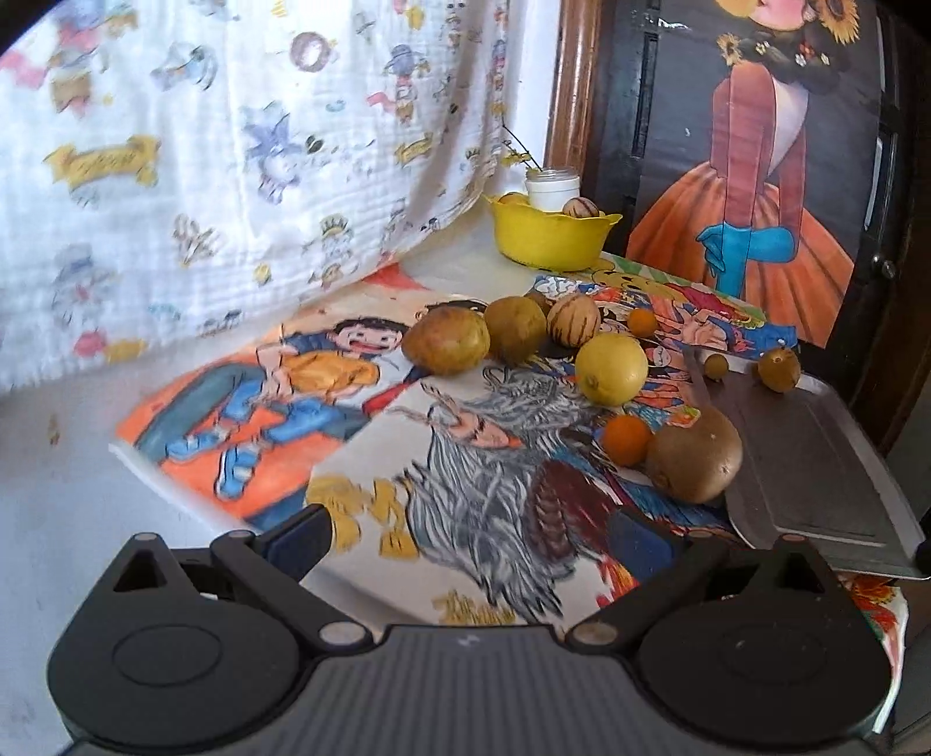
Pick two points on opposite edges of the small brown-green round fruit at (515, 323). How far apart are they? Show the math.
Physical size ≈ 5.5 cm
Edges: (510, 296), (523, 361)
Size in pixels = √((523 - 510)² + (361 - 296)²) = 66 px
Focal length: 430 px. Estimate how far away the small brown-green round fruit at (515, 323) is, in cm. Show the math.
Depth = focal length × physical size / size in pixels = 430 × 5.5 / 66 = 35.8 cm
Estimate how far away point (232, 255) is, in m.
0.241
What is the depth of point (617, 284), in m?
0.637
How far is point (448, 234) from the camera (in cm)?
60.2
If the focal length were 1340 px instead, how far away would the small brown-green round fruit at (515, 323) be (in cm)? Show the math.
Depth = focal length × physical size / size in pixels = 1340 × 5.5 / 66 = 111.7 cm
